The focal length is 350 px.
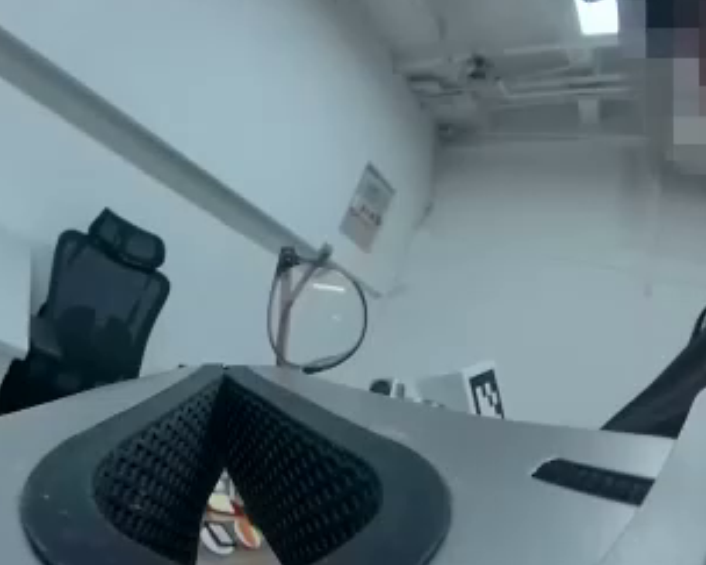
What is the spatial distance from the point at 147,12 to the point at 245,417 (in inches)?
69.88

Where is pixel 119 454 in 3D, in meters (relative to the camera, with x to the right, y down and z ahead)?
(-0.044, 0.039, 0.061)

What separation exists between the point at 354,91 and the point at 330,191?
0.726 meters

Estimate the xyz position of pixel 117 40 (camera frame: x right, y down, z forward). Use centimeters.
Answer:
(-94.4, -102.8, 102.0)

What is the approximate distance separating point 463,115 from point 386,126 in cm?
84.2

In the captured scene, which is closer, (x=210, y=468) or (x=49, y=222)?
(x=210, y=468)

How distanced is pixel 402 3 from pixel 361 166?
3.858 feet

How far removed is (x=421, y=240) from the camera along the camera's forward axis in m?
3.250

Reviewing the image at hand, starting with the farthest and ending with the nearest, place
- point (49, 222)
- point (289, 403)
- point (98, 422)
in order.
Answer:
point (49, 222), point (289, 403), point (98, 422)

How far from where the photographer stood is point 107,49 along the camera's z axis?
39.60 inches

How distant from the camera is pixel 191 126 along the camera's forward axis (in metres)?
1.434

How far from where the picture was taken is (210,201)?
5.880ft

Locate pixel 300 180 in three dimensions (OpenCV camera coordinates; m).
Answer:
(-0.296, -0.614, 2.081)

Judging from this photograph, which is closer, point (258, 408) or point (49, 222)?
point (258, 408)

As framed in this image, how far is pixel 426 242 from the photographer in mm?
3218

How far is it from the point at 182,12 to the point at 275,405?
6.072ft

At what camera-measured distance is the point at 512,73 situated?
95.32 inches

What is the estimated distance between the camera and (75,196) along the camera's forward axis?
1215mm

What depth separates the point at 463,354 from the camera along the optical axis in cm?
270.9

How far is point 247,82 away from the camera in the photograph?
1.598m

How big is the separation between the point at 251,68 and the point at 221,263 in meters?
1.147

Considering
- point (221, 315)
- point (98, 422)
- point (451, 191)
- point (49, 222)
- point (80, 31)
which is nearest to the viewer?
point (98, 422)

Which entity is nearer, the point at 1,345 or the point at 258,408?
the point at 258,408
